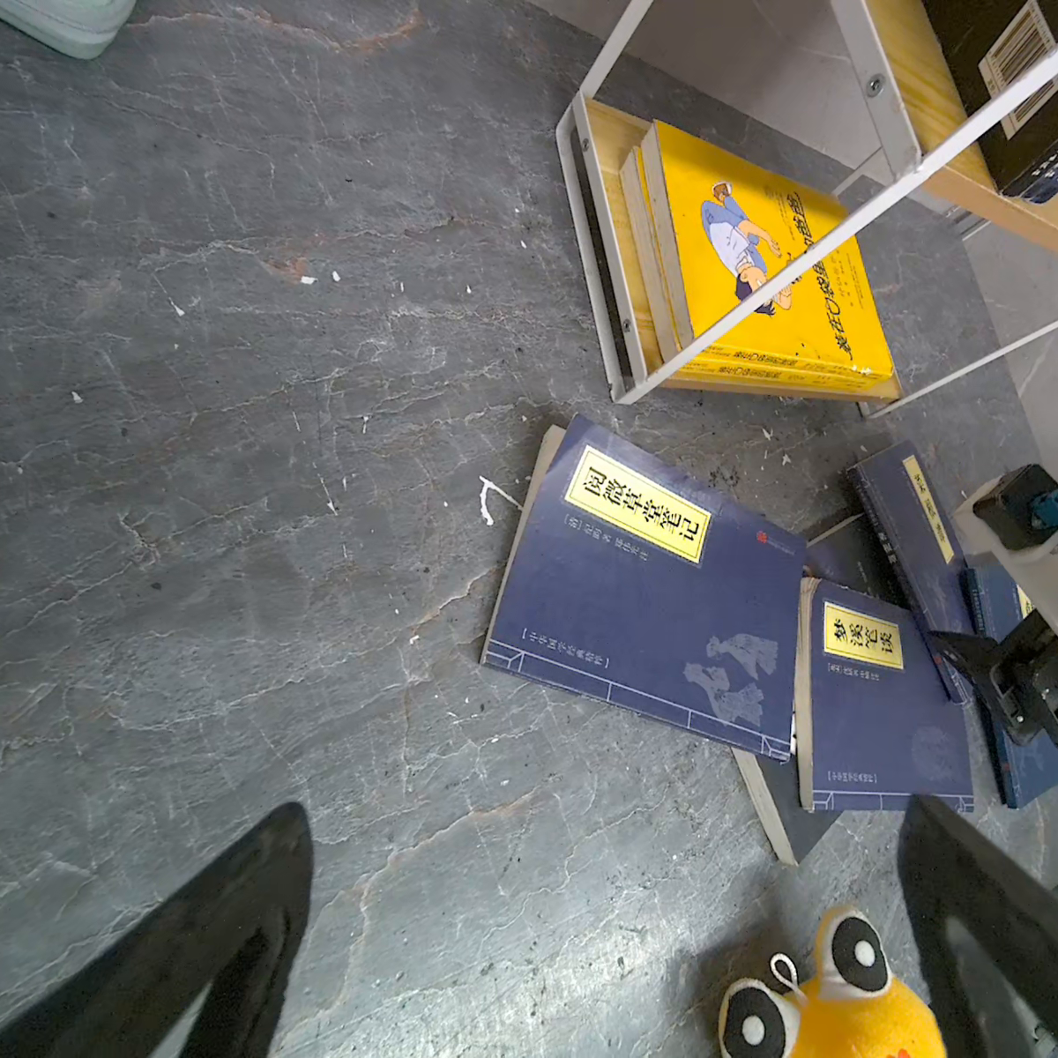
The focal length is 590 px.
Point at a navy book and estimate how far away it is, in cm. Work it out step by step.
Position in the image: (648, 597)
Edges: (630, 708), (703, 485)
Span in pixels = sqrt((703 - 630)^2 + (708 - 485)^2) = 235 px
True span: about 12.9 cm
Depth = focal length * true span / span in pixels = 590 * 12.9 / 235 = 32.4 cm
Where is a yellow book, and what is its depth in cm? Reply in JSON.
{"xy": [736, 218], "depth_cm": 40.9}
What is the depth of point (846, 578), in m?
0.441
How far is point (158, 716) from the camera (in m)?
0.221
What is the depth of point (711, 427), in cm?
43.5
